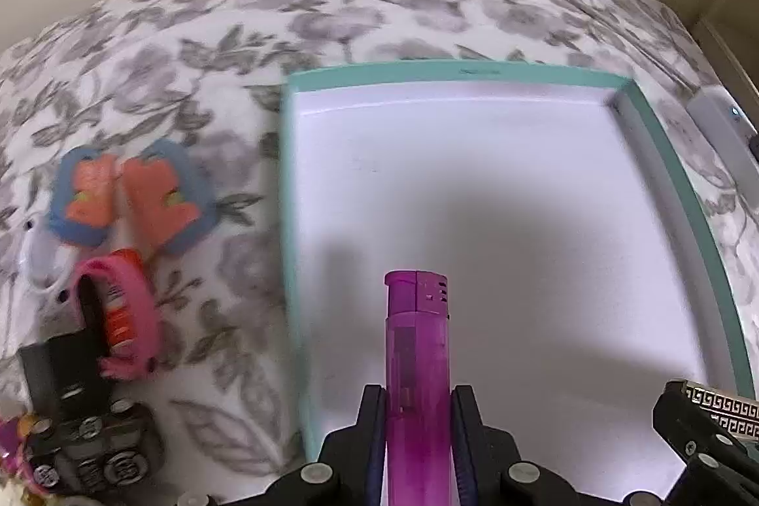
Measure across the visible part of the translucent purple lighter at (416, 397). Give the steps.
Physical size ≈ 1.8 cm
Edges: (387, 398), (449, 397)
Size in pixels = √((449 − 387)² + (398 − 397)²) = 62 px
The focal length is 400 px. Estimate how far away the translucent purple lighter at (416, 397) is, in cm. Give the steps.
Depth = focal length × physical size / size in pixels = 400 × 1.8 / 62 = 11.6 cm
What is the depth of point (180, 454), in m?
0.159
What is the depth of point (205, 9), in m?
0.250
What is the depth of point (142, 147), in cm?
20.4
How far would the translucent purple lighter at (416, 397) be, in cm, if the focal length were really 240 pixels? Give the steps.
Depth = focal length × physical size / size in pixels = 240 × 1.8 / 62 = 7.0 cm
